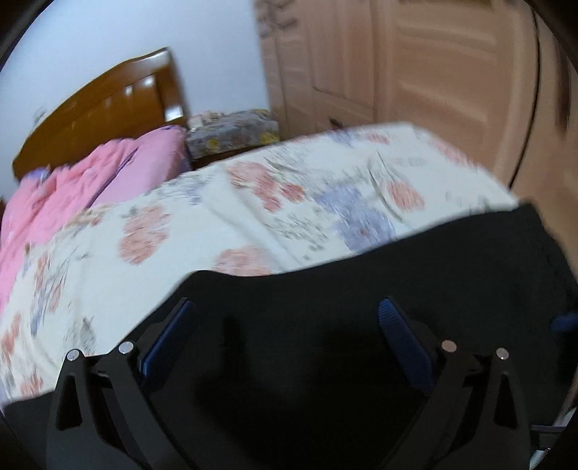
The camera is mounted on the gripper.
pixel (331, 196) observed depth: 23.7 cm
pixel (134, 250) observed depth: 22.3 cm
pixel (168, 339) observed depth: 7.6 cm
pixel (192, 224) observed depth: 23.6 cm
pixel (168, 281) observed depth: 18.9 cm
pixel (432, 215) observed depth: 20.3 cm
